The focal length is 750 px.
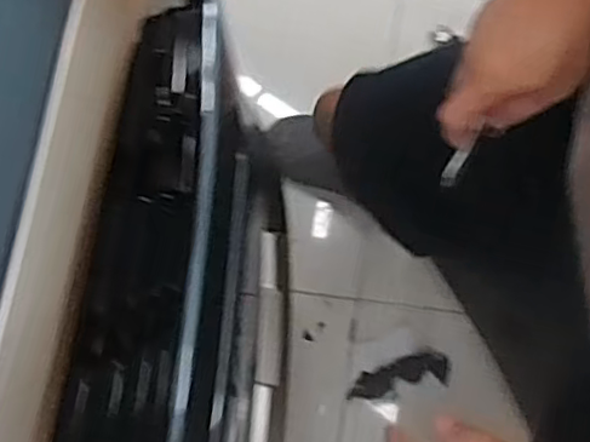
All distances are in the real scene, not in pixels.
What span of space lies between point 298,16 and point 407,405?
0.75m

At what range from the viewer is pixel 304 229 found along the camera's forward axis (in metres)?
1.21

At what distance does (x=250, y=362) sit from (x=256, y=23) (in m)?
0.78

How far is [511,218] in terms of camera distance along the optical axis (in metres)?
0.70

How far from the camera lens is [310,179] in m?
1.24

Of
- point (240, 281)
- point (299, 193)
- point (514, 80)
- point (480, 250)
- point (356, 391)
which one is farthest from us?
point (299, 193)

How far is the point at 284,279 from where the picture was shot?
0.89m

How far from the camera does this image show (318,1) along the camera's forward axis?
1.38 m

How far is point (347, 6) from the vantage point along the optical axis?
1.38 meters

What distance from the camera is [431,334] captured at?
3.660ft

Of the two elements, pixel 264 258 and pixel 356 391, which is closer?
pixel 264 258

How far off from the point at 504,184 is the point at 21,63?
71.6cm

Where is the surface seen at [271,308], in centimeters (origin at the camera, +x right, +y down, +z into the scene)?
(-2.6, 10.0, 86.8)

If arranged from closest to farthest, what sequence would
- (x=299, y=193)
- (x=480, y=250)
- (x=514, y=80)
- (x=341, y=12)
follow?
(x=514, y=80), (x=480, y=250), (x=299, y=193), (x=341, y=12)

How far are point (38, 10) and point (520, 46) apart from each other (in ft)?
2.60

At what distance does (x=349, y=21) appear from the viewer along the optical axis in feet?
4.61

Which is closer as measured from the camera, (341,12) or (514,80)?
(514,80)

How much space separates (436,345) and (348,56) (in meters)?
0.63

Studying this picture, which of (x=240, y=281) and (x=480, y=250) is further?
(x=240, y=281)

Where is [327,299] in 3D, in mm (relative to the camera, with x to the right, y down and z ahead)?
(51, 121, 1154)

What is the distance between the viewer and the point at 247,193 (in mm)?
902

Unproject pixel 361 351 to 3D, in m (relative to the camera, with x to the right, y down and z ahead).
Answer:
(0.099, 0.194, 1.107)

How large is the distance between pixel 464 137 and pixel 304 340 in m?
0.68
